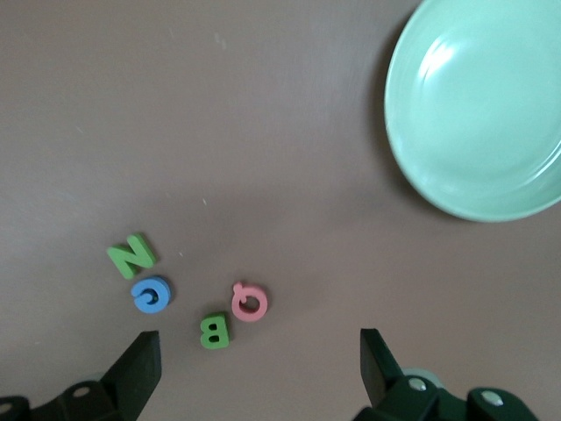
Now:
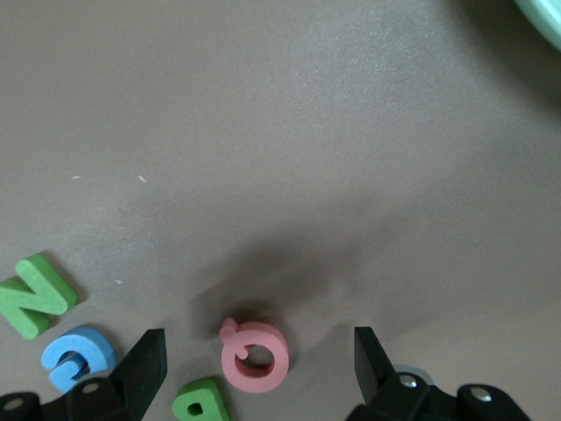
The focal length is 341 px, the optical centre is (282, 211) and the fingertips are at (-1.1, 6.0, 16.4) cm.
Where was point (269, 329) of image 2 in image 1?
[259, 288]
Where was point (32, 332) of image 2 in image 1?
[130, 275]
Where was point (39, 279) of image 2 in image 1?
[139, 247]
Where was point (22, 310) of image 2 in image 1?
[126, 262]
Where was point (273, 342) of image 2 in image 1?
[260, 295]
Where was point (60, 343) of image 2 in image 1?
[143, 283]
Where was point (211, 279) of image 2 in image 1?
[232, 258]
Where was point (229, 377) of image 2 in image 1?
[234, 312]
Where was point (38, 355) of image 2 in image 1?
[129, 288]
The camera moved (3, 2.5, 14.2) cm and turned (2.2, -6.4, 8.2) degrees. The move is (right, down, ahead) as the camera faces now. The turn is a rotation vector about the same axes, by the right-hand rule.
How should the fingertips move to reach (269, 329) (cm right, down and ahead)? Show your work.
Same point in image 1: (259, 288)
Lens distortion: small
Corrected for the turn = (259, 288) rotated by (-2.2, 6.4, -8.2) degrees = (309, 302)
Disparity in x = 309 − 269 = 40 px
Pixels from centre = 309 − 282 = 27 px
Depth = (focal length × move right − pixels from centre × move ahead) ÷ disparity = (341 × 3 − 27 × 14.2) ÷ 40 = (1023 − 383.4) ÷ 40 = 639.6 ÷ 40 = 16.0 cm
Right of the camera = (x − centre x) × depth ÷ focal length = (269 − 282) × 16.0 ÷ 341 = -0.6 cm
Down from the camera = (y − centre y) × depth ÷ focal length = (329 − 211) × 16.0 ÷ 341 = 5.5 cm
From the fingertips = (right, down, depth) − fingertips = (-0.6, 5.5, 16.0) − (-1.1, 6.0, 16.4) = (0.5, -0.5, -0.4) cm
Between the fingers? yes
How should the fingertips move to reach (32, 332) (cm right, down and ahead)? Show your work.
Same point in image 1: (130, 275)
Lens distortion: small
Corrected for the turn = (130, 275) rotated by (-2.2, 6.4, -8.2) degrees = (183, 304)
Disparity in x = 183 − 32 = 151 px
Pixels from centre = 183 − 282 = -99 px
Depth = (focal length × move right − pixels from centre × move ahead) ÷ disparity = (341 × 3 − (-99) × 14.2) ÷ 151 = (1023 − (-1405.8)) ÷ 151 = 2428.8 ÷ 151 = 16.1 cm
Right of the camera ≈ -12.0 cm
Down from the camera ≈ 5.8 cm
From the fingertips = (right, down, depth) − fingertips = (-12.0, 5.8, 16.1) − (-1.1, 6.0, 16.4) = (-10.9, -0.2, -0.3) cm
Between the fingers? no
